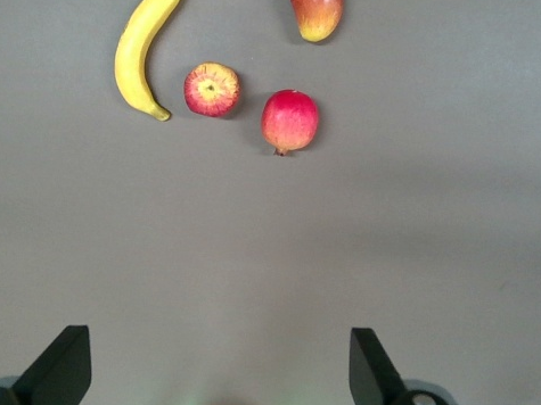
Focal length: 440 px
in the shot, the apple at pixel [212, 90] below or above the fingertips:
above
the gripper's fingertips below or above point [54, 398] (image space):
above
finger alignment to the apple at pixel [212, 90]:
left 35 mm; up 145 mm
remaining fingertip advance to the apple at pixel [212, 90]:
411 mm
